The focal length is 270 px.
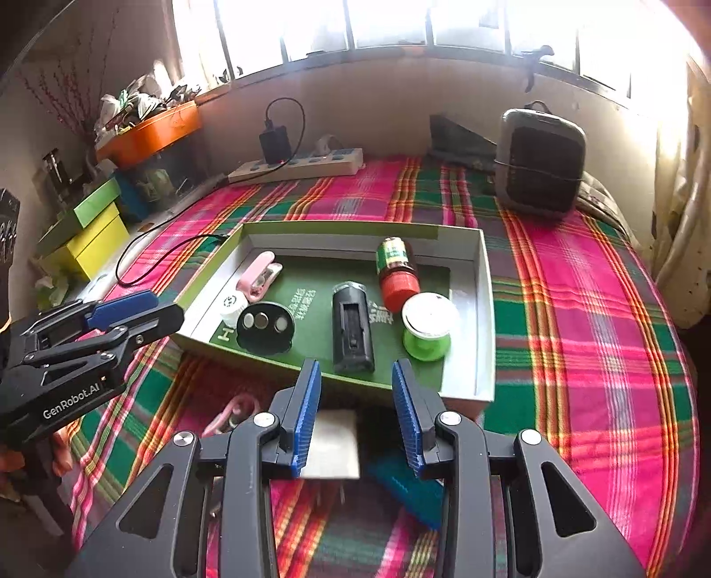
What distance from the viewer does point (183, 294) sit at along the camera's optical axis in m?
0.20

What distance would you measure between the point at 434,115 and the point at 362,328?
414 millimetres

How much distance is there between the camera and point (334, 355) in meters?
0.17

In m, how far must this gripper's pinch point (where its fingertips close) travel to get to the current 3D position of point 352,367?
0.03

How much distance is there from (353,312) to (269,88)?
52.0 cm

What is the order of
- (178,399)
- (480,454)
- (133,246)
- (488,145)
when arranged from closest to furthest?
1. (480,454)
2. (178,399)
3. (488,145)
4. (133,246)

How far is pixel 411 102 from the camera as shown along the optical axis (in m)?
0.38

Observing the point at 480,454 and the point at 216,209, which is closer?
the point at 480,454

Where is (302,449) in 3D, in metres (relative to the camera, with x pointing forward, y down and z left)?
(0.076, 0.047, 0.016)

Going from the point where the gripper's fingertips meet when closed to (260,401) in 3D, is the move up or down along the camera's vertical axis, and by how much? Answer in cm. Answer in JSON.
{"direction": "down", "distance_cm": 3.4}

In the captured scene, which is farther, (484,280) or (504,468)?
(484,280)

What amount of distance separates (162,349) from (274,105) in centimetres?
49.6

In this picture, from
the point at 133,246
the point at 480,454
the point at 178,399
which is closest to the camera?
the point at 480,454

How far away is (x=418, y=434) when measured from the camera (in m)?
0.07

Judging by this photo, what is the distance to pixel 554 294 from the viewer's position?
7.79 inches

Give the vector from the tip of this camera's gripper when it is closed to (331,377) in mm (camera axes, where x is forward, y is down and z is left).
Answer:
(11, 5, 13)

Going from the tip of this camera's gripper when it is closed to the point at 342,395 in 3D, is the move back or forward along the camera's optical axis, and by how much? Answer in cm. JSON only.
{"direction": "forward", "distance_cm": 2.7}

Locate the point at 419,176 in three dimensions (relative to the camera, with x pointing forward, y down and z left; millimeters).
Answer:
(381, -186, -101)

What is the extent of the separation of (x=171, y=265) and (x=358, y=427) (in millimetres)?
320

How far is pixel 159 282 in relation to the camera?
0.947ft

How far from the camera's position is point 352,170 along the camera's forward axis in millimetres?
405

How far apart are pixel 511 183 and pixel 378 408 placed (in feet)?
0.95

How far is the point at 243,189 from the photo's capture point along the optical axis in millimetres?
448

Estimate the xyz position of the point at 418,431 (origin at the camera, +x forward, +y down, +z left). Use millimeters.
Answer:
(74, 40, -19)

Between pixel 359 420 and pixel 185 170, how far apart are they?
2.114 ft

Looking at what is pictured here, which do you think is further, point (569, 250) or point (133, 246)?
point (133, 246)

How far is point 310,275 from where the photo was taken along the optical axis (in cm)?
24.7
